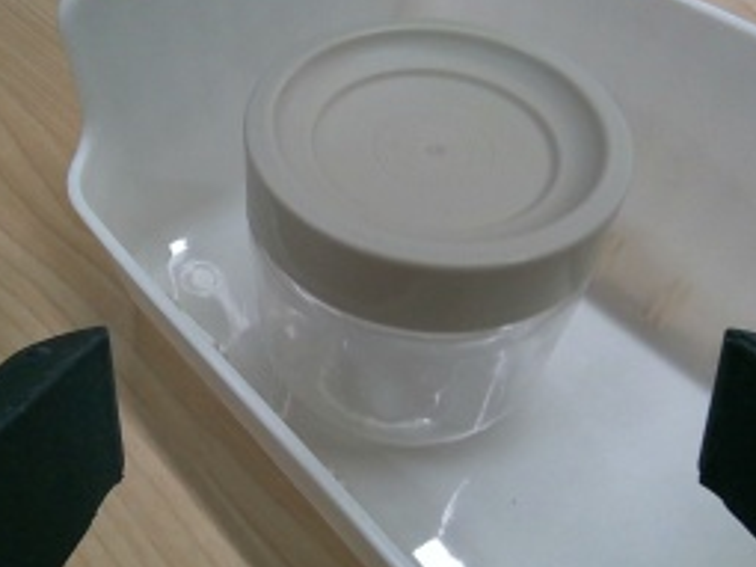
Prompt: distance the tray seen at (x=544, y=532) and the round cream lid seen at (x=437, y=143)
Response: 0.106 metres or so.

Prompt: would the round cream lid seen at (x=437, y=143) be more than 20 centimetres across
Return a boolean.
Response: False

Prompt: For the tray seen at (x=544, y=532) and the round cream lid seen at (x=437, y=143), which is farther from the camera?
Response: It would be the tray.

